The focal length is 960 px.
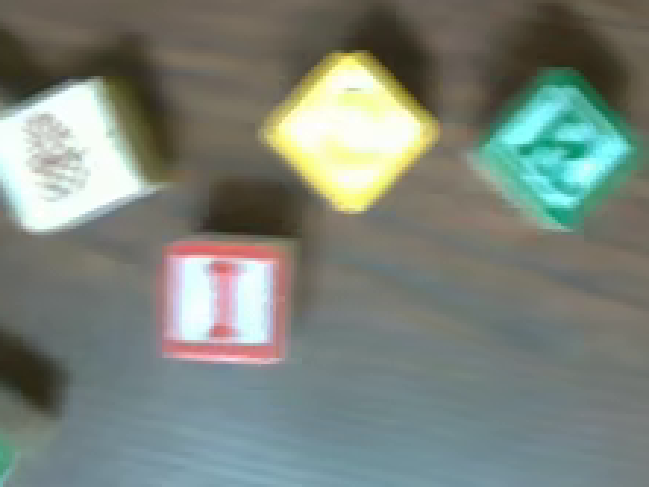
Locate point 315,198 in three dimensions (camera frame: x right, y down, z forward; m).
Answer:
(-0.002, -0.013, 0.271)

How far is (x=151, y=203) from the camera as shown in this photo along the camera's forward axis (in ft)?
0.903

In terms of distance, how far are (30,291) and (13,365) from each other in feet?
0.074

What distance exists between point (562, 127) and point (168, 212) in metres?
0.112

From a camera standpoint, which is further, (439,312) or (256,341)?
(439,312)

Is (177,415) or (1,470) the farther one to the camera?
(177,415)

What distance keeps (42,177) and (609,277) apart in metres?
0.154

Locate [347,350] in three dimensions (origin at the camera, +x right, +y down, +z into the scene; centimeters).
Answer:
(0.7, 3.1, 27.4)

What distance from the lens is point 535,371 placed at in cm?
26.9

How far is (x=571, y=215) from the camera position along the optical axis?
0.236 metres

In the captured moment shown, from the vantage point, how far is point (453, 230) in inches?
10.55

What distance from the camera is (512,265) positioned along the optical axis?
26.7cm

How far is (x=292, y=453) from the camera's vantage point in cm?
27.8

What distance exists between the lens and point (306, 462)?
27.8 centimetres

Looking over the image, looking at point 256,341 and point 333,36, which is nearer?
point 256,341

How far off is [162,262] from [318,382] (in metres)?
0.056

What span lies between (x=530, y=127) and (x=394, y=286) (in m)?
0.063

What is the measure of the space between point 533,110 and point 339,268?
0.073 metres

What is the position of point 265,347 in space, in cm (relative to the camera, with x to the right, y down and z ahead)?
(-1.4, 2.7, 24.5)

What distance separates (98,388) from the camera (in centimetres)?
28.2

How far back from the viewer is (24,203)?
24.8 cm
